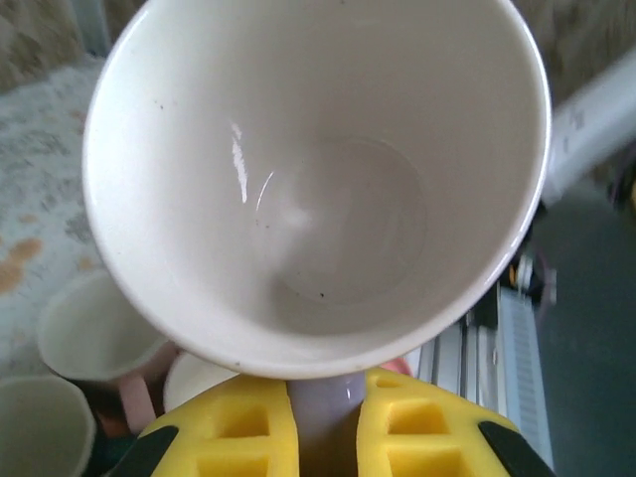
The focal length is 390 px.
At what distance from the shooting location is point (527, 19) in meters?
0.56

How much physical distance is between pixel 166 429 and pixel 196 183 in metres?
0.07

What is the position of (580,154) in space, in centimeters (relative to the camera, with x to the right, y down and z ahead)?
(24.7, -8.1, 36.5)

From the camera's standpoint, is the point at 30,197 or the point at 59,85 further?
the point at 59,85

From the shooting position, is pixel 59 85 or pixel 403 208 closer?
pixel 403 208

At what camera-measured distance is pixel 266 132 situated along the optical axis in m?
0.12

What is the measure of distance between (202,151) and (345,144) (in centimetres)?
4.5

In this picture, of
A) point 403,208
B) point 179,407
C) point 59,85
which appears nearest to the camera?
point 179,407

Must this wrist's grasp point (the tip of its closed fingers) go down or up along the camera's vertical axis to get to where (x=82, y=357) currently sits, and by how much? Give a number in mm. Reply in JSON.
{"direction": "down", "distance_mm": 45}

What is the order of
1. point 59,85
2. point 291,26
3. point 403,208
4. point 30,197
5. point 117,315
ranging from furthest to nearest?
point 59,85, point 30,197, point 117,315, point 403,208, point 291,26

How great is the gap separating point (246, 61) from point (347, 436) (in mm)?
93

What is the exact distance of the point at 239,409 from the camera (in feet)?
0.23

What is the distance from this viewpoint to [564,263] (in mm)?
541

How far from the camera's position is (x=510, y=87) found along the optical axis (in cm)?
7.2

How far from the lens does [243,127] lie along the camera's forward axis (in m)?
0.12

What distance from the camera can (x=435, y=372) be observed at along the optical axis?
38.3 cm

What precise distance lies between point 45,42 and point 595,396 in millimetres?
991

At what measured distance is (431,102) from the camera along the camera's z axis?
3.82 inches

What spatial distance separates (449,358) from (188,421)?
37.9cm

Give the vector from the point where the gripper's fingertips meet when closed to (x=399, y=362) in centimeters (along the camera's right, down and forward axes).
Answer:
(7.5, 8.6, 28.5)

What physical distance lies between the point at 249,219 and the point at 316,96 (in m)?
0.04

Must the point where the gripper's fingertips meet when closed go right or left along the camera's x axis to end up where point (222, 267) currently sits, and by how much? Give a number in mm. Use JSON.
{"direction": "left", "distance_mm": 29}

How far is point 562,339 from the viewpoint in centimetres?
44.7

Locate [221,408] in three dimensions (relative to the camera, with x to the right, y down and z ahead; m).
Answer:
(-0.018, 0.031, 0.069)

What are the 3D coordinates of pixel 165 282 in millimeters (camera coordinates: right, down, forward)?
(-34, 9, 83)

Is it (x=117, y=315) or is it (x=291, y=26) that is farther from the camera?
(x=117, y=315)

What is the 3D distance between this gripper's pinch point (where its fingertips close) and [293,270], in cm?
4.0
